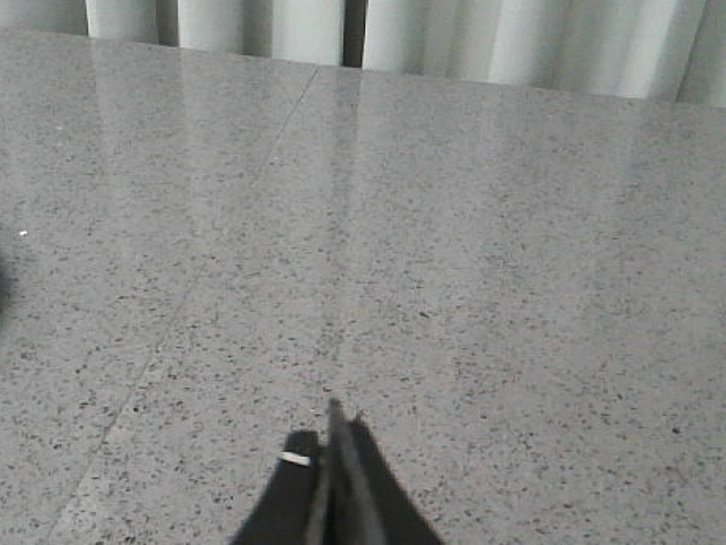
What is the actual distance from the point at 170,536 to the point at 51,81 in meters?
0.470

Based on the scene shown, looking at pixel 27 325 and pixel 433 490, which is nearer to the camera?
pixel 433 490

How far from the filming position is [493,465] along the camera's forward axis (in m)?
0.322

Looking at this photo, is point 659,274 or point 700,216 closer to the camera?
point 659,274

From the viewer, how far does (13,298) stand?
387 mm

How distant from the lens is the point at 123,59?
68.5 cm

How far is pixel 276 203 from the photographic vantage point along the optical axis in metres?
0.489

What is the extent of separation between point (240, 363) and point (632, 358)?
0.190m

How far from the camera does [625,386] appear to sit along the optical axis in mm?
371

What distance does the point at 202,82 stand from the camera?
0.652 m

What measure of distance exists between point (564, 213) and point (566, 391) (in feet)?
0.569

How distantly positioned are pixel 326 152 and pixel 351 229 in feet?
0.358

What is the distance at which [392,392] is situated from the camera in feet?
1.156

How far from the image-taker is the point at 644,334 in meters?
0.405

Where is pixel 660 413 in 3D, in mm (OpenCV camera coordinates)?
(133, 63, 357)

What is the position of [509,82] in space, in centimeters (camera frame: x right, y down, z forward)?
(13.1, -17.0, 70.7)

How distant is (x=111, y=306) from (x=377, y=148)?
253 millimetres

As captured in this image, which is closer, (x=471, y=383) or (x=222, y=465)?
(x=222, y=465)

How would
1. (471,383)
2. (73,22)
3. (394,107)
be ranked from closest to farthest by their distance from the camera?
(471,383), (394,107), (73,22)

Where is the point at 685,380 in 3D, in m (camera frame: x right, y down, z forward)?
(0.152, 0.051, 0.378)

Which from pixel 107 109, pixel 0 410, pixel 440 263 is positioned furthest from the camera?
pixel 107 109

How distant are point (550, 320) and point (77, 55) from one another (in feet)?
1.621

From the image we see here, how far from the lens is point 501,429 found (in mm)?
340
